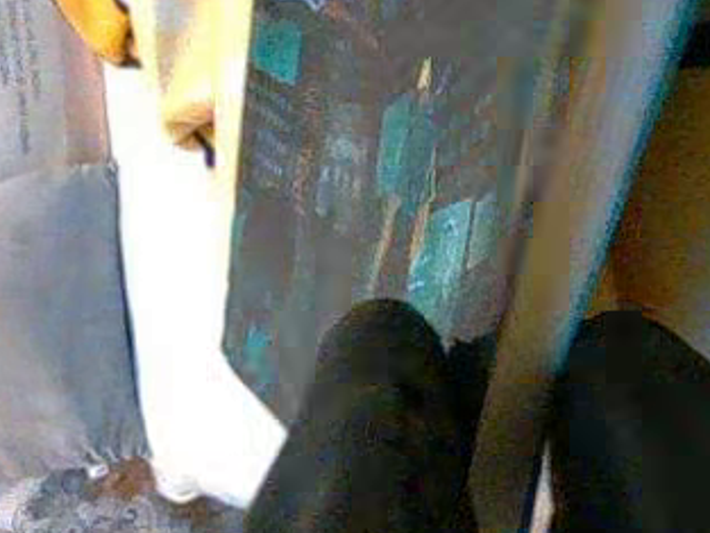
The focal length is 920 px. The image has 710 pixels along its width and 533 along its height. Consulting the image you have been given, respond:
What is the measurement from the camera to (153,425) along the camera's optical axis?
38.90 inches

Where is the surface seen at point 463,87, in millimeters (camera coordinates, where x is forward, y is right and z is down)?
(105, 13, -21)

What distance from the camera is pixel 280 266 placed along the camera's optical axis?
0.197 metres

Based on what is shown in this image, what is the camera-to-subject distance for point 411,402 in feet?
0.244

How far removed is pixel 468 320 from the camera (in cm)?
8.9

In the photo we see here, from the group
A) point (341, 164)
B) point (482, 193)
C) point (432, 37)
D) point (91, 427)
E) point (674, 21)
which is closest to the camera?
point (674, 21)

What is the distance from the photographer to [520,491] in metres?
0.087

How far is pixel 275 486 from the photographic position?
0.231 feet

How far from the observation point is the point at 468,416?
86 millimetres

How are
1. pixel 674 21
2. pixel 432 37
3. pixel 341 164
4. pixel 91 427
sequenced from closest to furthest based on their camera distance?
pixel 674 21, pixel 432 37, pixel 341 164, pixel 91 427

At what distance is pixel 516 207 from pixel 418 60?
50 millimetres

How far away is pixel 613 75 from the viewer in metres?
0.072

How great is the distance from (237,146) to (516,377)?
0.487 feet

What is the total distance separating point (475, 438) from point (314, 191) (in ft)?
0.318

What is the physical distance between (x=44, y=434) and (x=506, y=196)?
1015 mm

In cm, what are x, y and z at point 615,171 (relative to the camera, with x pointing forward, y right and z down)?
(7.4, 2.2, -0.8)

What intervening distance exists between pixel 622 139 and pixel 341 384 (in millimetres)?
31

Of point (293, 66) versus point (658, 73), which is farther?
point (293, 66)

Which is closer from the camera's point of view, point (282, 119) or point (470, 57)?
point (470, 57)

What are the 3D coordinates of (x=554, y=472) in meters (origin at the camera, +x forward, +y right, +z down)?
(0.076, 0.017, 0.017)

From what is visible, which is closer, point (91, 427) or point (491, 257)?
point (491, 257)

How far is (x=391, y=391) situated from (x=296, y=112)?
117 mm

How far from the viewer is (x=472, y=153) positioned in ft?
0.326
